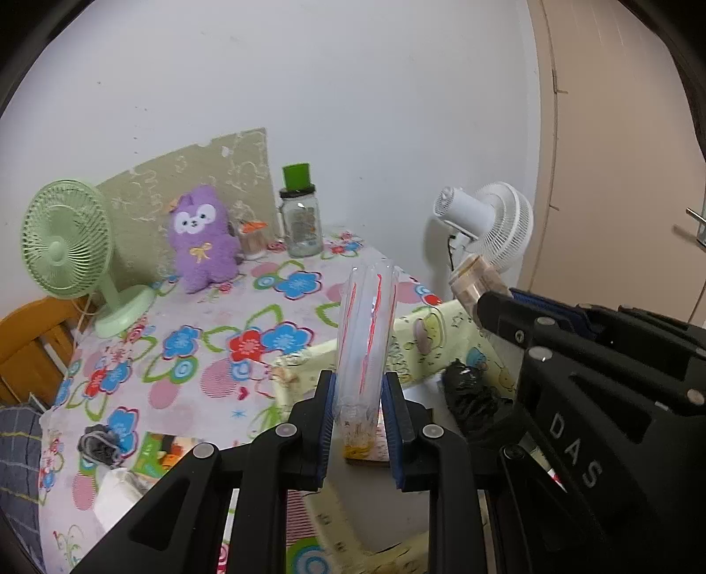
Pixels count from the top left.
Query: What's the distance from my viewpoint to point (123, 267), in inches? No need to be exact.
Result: 19
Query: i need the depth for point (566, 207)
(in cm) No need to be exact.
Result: 78
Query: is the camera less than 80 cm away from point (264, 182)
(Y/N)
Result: Y.
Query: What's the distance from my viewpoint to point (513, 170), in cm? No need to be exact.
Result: 83
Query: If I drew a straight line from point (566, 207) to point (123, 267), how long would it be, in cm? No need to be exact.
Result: 146
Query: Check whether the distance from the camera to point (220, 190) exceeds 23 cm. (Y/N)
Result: Y.
